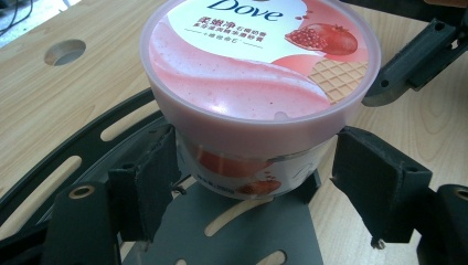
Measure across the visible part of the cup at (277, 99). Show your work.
Real size ≈ 6.5 cm
Edge pixels: (156, 99), (361, 99)
Size in the image = 361 - 156 = 205 px
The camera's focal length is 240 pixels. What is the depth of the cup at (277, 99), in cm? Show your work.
Distance = focal length * real size / size in the image = 240 * 6.5 / 205 = 7.6 cm
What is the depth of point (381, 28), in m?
0.283
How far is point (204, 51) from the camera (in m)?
0.081
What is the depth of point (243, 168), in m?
0.088
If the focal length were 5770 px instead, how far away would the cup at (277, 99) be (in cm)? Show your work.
Distance = focal length * real size / size in the image = 5770 * 6.5 / 205 = 183.0 cm
